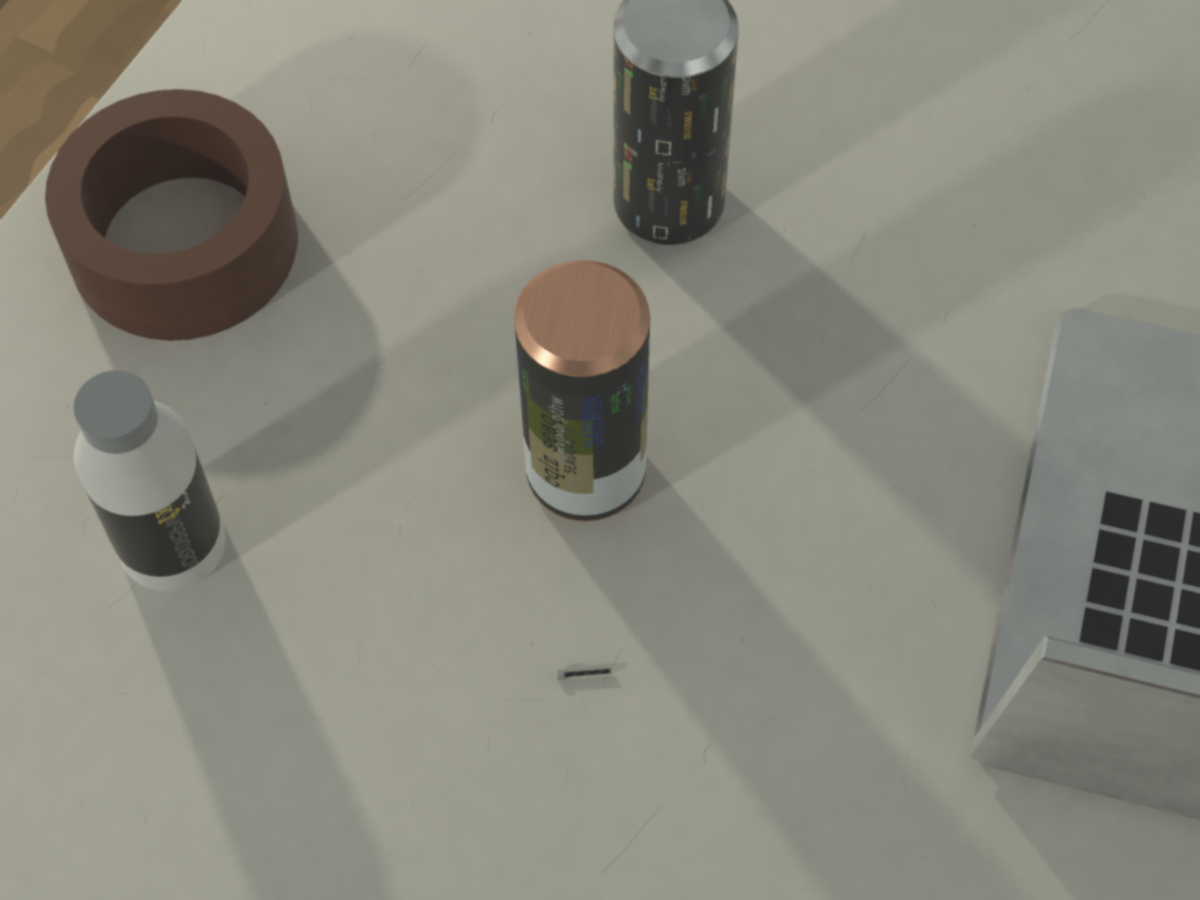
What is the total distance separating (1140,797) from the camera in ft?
2.736

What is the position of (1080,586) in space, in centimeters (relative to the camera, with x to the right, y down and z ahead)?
(20.4, 5.8, 88.3)

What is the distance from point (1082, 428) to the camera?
3.018ft

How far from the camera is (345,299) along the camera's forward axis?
3.178 ft

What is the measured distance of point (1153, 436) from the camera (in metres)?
0.918

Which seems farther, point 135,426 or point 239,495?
point 239,495

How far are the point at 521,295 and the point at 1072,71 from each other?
1.196 ft

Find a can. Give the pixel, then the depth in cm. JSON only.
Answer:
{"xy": [672, 116], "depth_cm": 89.0}

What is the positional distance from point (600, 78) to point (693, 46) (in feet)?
0.546

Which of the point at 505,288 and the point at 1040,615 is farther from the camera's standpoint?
the point at 505,288

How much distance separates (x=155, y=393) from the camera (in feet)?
3.101

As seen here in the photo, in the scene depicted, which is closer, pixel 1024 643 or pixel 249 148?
pixel 1024 643

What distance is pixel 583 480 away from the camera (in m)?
0.874

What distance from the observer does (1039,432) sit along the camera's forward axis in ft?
3.015

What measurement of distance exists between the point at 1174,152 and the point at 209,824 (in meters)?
0.552

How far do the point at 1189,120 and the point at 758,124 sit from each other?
0.691 feet

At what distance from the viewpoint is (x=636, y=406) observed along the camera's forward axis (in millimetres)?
841

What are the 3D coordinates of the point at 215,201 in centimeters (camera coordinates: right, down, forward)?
(-18.4, -11.9, 99.6)
